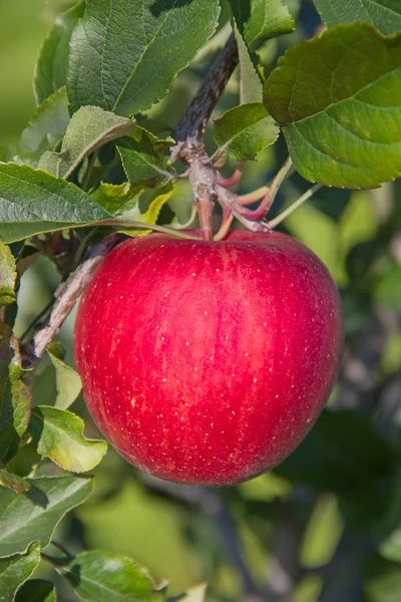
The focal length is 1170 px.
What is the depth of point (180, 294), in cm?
34.2
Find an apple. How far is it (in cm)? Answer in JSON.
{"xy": [209, 352], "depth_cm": 34.1}
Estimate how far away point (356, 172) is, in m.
0.32
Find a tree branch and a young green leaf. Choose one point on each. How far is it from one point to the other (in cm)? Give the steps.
Tree branch: pixel (68, 299), depth ≈ 37.1 cm
Young green leaf: pixel (85, 138), depth ≈ 34.0 cm
Offset across the image ≈ 4.7 cm
Depth offset = 37.1 − 34.0 = 3.1 cm
Total distance = √(offset across the image² + depth offset²) = √(4.7² + 3.1²) = 5.6 cm
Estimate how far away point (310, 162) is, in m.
0.33
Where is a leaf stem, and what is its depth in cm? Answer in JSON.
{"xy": [147, 227], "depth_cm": 35.3}
